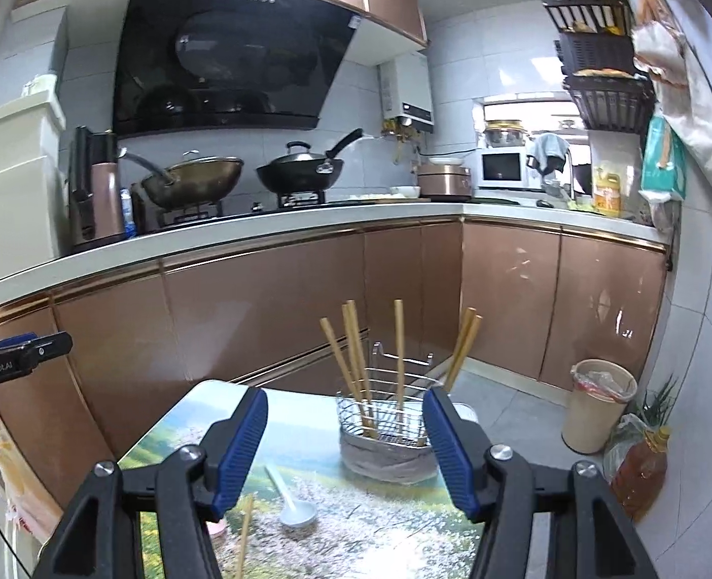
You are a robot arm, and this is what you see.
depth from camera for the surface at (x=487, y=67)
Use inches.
55.9 in
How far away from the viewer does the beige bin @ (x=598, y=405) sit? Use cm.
72.7 cm
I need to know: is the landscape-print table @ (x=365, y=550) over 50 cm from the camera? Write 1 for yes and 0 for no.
0
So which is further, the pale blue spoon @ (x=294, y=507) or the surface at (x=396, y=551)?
the pale blue spoon @ (x=294, y=507)
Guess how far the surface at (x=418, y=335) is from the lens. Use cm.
120.8 cm
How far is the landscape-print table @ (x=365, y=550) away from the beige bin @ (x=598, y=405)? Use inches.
35.6 in
